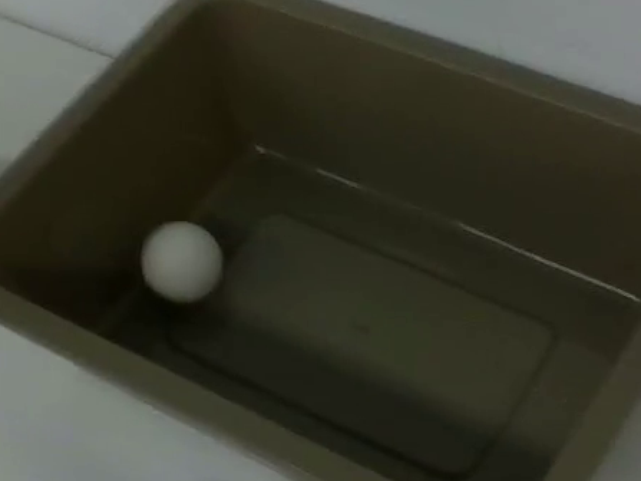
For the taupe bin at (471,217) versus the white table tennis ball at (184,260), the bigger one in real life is the taupe bin.
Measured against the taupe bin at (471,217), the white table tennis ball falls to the left in the image.
